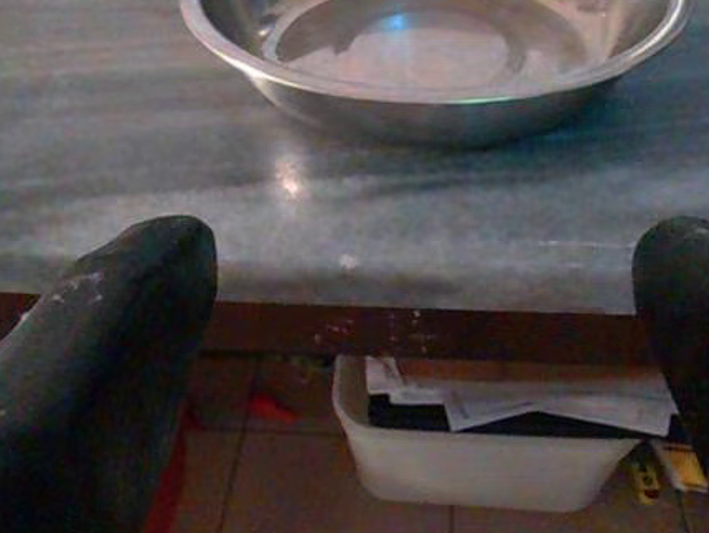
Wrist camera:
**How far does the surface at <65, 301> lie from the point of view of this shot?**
~7.2 cm

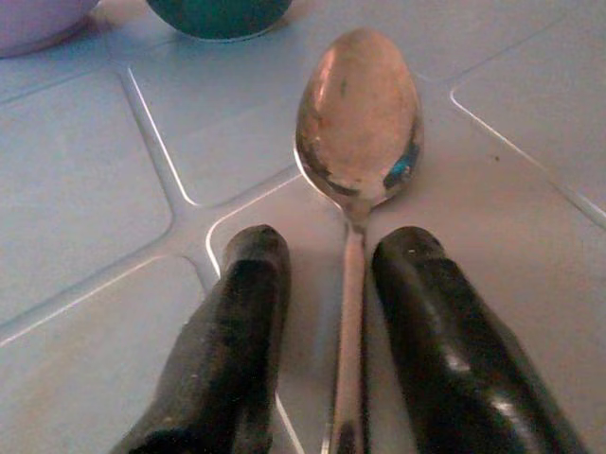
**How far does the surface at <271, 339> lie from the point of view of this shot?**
~6.7 cm

